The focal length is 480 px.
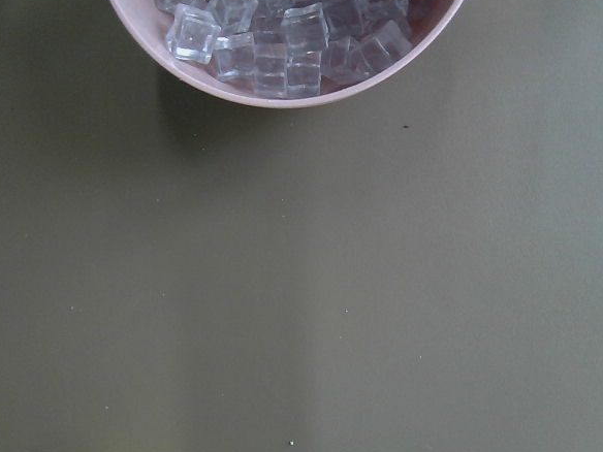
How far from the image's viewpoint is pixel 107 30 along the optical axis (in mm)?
343

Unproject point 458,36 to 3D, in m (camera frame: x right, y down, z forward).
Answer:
(0.106, -0.127, 0.318)

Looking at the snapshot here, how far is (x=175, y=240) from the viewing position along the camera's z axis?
1.132 feet

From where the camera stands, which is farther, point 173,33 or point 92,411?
point 92,411

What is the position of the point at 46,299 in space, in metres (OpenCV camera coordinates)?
(-0.189, 0.055, 0.357)

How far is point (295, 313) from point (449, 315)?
4.18 inches

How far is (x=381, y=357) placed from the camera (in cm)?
33.3

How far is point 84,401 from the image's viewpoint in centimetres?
35.7

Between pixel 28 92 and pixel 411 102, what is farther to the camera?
pixel 28 92

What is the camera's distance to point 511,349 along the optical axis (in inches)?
12.71

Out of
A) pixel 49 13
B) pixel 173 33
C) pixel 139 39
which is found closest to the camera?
pixel 139 39

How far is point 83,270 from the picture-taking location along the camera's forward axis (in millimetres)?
353

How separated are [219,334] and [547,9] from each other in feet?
1.033

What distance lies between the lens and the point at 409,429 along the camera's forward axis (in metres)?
0.333

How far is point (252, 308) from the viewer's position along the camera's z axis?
1.119 ft

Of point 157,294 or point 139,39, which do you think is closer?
point 139,39

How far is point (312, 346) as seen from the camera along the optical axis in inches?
13.30

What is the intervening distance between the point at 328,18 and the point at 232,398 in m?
0.262

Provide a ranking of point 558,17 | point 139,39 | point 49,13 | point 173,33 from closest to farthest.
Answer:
1. point 139,39
2. point 173,33
3. point 558,17
4. point 49,13

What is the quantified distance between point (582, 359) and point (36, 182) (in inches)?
15.92

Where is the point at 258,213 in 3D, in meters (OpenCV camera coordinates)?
(-0.030, -0.009, 0.338)

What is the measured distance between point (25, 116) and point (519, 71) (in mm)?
351

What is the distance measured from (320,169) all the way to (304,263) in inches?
2.63
